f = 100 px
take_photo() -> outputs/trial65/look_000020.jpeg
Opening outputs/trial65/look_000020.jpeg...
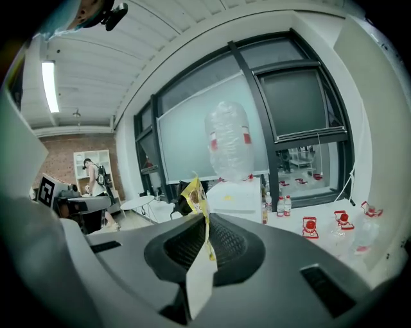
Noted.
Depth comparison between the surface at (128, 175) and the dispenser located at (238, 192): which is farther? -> Given the surface at (128, 175) and the dispenser located at (238, 192), the farther one from the lens is the surface at (128, 175).
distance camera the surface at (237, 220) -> Along the camera's viewing axis, the surface at (237, 220) is 9.1 cm out.
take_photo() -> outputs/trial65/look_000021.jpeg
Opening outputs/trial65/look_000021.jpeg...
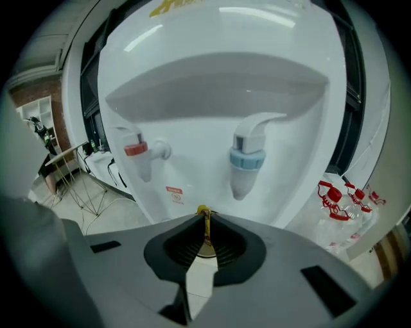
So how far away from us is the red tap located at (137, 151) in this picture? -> Relative to the camera, the red tap located at (137, 151) sits at a depth of 9.1 cm.
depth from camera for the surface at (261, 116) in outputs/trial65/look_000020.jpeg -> The z-distance from the camera to the surface at (261, 116) in outputs/trial65/look_000020.jpeg is 85.8 cm.
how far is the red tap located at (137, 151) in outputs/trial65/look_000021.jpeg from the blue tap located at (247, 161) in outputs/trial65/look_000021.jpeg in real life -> The real-world distance between the blue tap located at (247, 161) in outputs/trial65/look_000021.jpeg and the red tap located at (137, 151) in outputs/trial65/look_000021.jpeg is approximately 10.6 cm.
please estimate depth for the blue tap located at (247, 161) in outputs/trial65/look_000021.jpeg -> The distance between the camera and the blue tap located at (247, 161) in outputs/trial65/look_000021.jpeg comes out to 6.2 cm.
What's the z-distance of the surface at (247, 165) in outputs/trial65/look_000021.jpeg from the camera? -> Relative to the camera, the surface at (247, 165) in outputs/trial65/look_000021.jpeg sits at a depth of 6.4 cm.
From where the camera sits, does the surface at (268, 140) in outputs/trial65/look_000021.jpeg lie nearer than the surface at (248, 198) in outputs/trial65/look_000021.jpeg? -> Yes
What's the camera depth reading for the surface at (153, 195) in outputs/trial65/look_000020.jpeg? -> In camera coordinates, the surface at (153, 195) in outputs/trial65/look_000020.jpeg has a depth of 220.4 cm.
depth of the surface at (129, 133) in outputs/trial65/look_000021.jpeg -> The surface at (129, 133) in outputs/trial65/look_000021.jpeg is at a depth of 8.4 cm.
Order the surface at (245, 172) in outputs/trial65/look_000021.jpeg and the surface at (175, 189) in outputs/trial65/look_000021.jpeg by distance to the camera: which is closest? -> In the depth comparison of the surface at (245, 172) in outputs/trial65/look_000021.jpeg and the surface at (175, 189) in outputs/trial65/look_000021.jpeg, the closer one is the surface at (245, 172) in outputs/trial65/look_000021.jpeg.
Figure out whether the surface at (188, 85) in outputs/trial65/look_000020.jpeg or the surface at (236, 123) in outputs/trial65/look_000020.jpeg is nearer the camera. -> Checking the surface at (236, 123) in outputs/trial65/look_000020.jpeg against the surface at (188, 85) in outputs/trial65/look_000020.jpeg, the one with less depth is the surface at (236, 123) in outputs/trial65/look_000020.jpeg.
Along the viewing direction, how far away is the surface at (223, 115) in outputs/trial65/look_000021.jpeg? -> The distance between the camera and the surface at (223, 115) in outputs/trial65/look_000021.jpeg comes out to 9.8 cm.
